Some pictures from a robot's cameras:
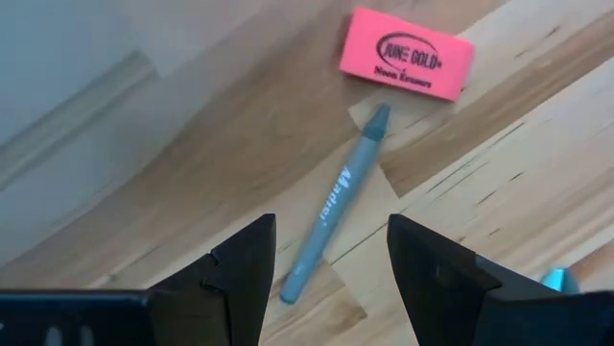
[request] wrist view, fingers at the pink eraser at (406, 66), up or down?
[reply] up
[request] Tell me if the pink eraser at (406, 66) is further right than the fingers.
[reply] yes
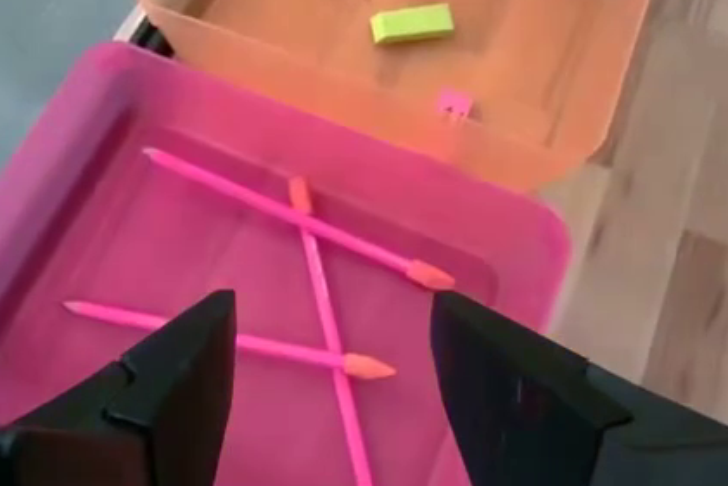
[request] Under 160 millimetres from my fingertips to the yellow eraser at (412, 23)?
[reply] no
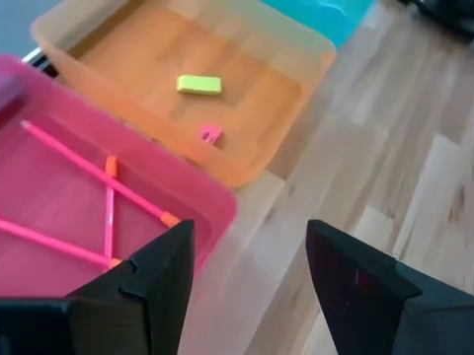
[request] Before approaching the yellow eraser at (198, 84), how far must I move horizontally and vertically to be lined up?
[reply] left: 44 millimetres and up: 35 millimetres
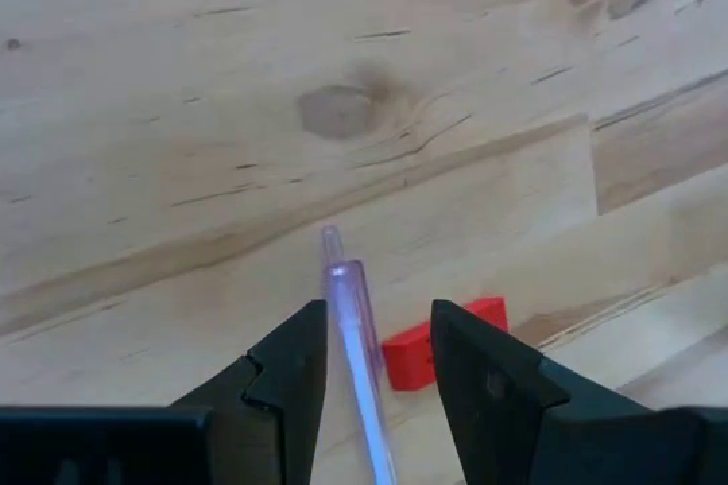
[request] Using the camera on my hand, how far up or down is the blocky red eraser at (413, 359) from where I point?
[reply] down: 35 millimetres
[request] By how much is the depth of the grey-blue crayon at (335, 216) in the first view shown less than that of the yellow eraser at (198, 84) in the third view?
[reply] 237 millimetres
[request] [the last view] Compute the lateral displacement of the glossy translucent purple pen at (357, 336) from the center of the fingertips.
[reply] left: 7 millimetres
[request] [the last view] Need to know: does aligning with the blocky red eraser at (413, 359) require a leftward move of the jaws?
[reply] no
